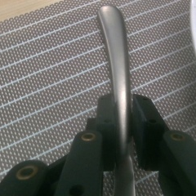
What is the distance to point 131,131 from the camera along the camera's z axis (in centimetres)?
9.1

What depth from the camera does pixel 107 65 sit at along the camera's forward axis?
0.377 ft

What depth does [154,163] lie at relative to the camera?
0.076 metres

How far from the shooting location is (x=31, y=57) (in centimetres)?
12.0

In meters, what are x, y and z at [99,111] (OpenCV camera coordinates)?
(0.001, 0.006, 0.083)

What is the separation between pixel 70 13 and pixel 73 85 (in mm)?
55

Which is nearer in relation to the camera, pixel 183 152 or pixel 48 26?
pixel 183 152

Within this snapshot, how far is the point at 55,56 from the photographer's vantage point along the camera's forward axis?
12.1 centimetres

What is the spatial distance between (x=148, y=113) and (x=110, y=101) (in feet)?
0.068

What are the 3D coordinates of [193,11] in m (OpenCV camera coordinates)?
(0.050, -0.045, 0.090)

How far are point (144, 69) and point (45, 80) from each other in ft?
0.214

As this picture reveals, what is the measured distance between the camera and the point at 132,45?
12.3 centimetres

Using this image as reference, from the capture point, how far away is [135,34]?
0.125 m

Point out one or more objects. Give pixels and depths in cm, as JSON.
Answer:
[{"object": "utensil", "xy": [116, 52], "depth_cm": 11.6}, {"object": "woven striped placemat", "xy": [15, 82], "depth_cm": 11.6}]

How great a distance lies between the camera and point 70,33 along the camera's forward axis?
125 millimetres

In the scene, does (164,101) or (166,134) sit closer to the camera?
(166,134)

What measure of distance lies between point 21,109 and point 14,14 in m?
0.073

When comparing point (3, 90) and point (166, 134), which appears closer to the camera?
point (166, 134)
